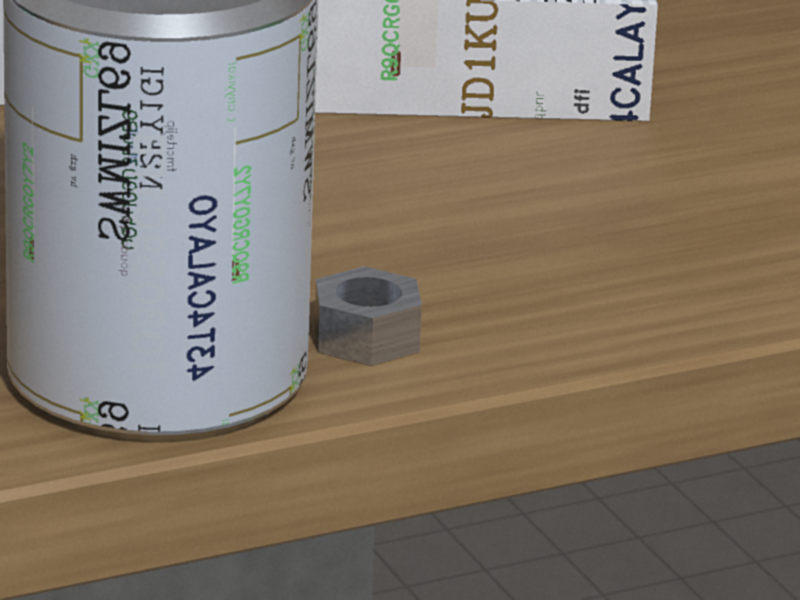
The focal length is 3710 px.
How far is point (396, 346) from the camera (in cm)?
93.2
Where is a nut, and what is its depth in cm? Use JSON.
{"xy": [367, 316], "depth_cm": 92.4}
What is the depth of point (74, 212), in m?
0.86
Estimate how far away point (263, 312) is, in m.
0.88
